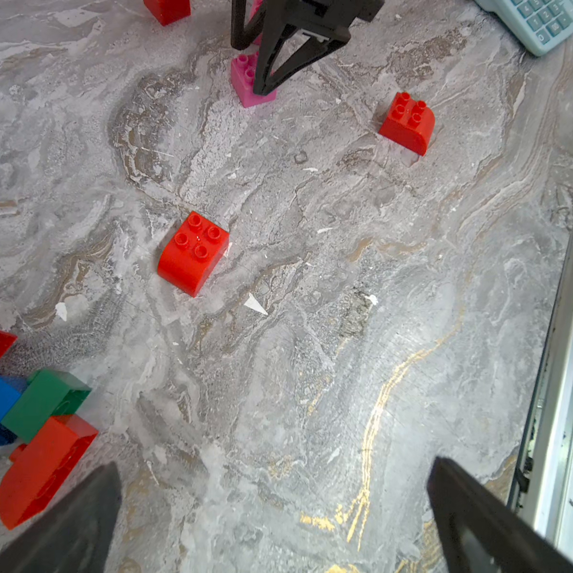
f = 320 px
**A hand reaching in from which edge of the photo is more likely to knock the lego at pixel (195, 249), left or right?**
Left

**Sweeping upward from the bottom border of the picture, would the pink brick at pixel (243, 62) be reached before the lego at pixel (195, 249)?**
No

